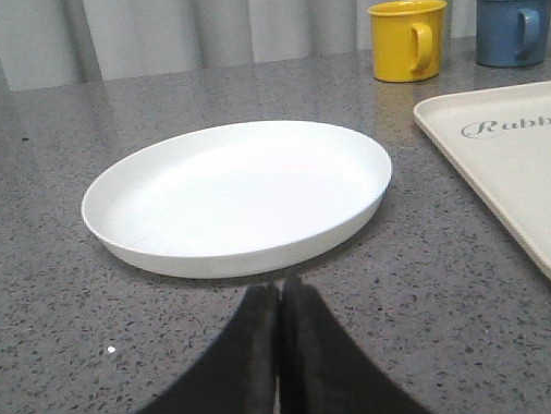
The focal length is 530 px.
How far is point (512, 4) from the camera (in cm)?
51.4
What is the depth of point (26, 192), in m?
0.389
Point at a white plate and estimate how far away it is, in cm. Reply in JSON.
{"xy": [252, 197], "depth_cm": 33.8}
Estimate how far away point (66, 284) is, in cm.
27.2
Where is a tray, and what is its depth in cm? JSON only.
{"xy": [541, 148], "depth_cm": 34.7}
